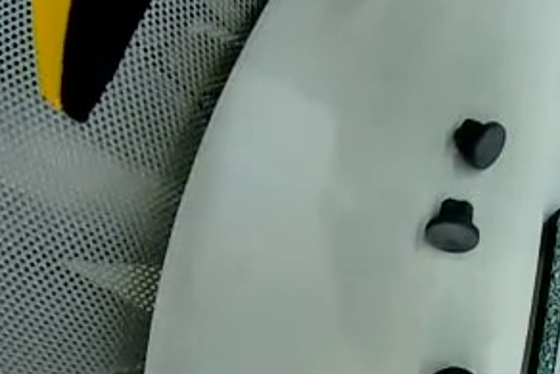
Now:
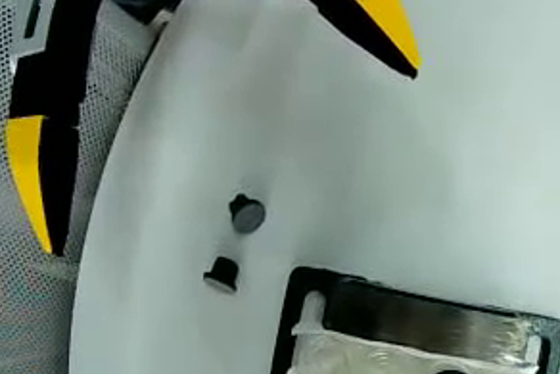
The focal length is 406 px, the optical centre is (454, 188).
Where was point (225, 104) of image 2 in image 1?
[408, 30]
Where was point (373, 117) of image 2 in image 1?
out of view
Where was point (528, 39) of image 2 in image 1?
out of view
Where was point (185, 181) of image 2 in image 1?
[361, 116]
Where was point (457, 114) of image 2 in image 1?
out of view
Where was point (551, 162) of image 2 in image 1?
out of view
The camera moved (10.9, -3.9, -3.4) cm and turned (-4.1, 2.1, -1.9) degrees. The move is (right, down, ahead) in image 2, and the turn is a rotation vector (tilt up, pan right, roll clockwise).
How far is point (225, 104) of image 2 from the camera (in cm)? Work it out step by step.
In image 1: (408, 30)
Lens distortion: too large to triangulate
Estimated depth ≈ 20.7 cm
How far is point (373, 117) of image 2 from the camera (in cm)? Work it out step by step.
In image 1: out of view, so can't triangulate
Estimated depth ≈ 21.4 cm
